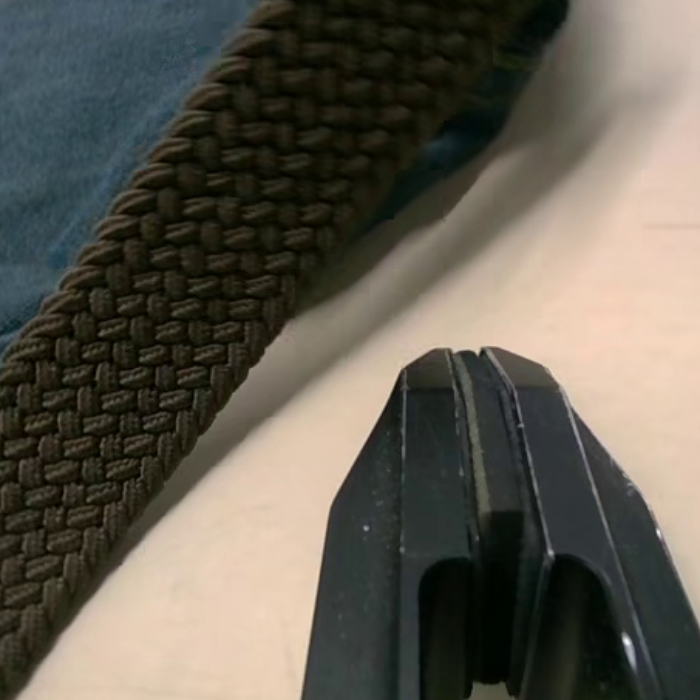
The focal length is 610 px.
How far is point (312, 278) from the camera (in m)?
0.102
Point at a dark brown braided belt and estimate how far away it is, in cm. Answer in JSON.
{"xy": [348, 65], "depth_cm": 9.1}
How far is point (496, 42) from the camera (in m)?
0.099
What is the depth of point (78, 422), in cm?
9.3
